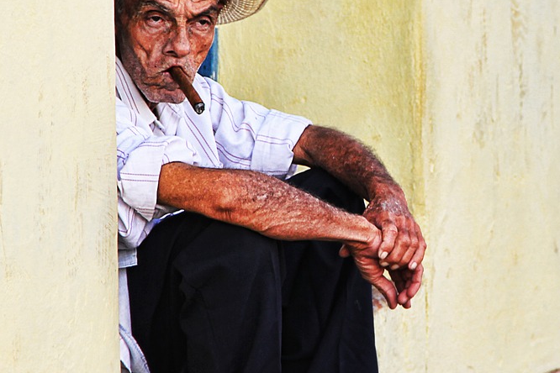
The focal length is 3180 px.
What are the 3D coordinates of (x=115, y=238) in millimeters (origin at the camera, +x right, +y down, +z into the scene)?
(-345, 109, 6675)

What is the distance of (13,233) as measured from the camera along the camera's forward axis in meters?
6.11

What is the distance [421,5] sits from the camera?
8537 mm

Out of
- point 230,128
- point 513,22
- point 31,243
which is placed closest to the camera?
point 31,243

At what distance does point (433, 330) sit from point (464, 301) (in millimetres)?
272

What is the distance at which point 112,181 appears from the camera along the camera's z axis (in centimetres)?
663

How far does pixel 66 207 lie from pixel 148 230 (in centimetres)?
66

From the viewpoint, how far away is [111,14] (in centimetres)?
658

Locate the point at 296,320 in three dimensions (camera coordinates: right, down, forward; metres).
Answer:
(0.04, 0.30, 7.00)

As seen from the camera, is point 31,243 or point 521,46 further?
point 521,46

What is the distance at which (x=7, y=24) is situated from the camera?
6033mm

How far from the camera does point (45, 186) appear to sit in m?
6.26

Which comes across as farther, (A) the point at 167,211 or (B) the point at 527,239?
(B) the point at 527,239

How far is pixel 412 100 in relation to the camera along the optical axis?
8591 mm

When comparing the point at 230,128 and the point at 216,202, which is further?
the point at 230,128

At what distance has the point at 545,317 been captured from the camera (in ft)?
32.3

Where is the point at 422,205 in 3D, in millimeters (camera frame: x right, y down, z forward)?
(388, 52, 8653)

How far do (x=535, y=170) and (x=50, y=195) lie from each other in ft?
11.8

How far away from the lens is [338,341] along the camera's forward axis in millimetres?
6975

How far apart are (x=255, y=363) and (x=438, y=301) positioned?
2.34m

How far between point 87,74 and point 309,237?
0.60 metres

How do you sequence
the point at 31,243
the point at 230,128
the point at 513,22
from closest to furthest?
the point at 31,243, the point at 230,128, the point at 513,22

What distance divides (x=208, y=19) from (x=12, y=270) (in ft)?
4.93
